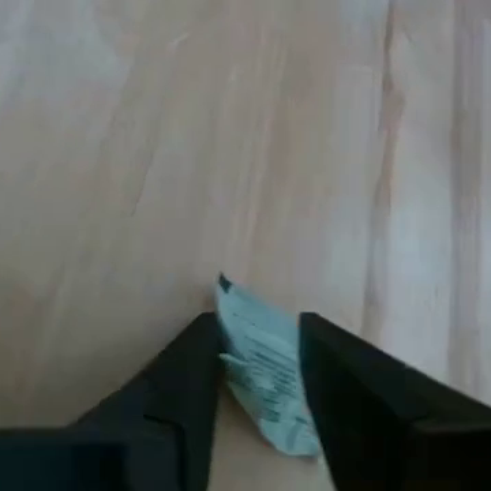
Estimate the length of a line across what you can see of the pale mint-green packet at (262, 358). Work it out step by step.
Physical size ≈ 4.0 cm
Edges: (250, 294), (280, 451)
Apparent size = √((280 − 250)² + (451 − 294)²) = 160 px
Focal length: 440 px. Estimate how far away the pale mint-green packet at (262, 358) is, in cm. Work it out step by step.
Distance from the camera = focal length × physical size / apparent size = 440 × 4.0 / 160 = 11.0 cm
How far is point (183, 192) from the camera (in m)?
0.117
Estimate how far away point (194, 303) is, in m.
0.113
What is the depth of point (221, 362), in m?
0.103
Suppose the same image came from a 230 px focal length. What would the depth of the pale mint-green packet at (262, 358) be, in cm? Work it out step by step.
Distance from the camera = focal length × physical size / apparent size = 230 × 4.0 / 160 = 5.8 cm
